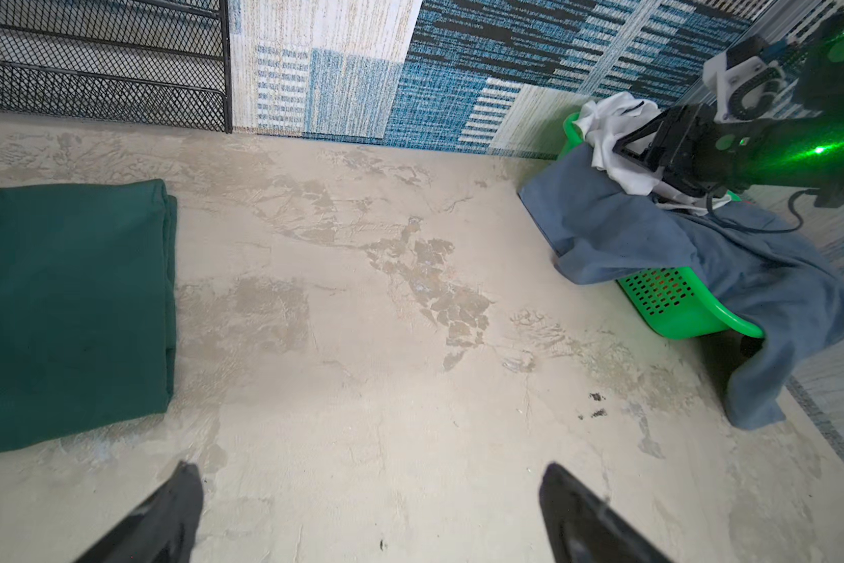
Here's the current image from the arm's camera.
Please estimate how far the dark green t-shirt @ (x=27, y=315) lies ahead of the gripper tips along its pointing axis. I need it in cm. Tell me briefly.
Answer: Something like 17.3 centimeters.
sideways offset the dark green t-shirt vs gripper
I need it in cm. Tell me briefly.
Answer: From here, 26.9 centimeters to the left.
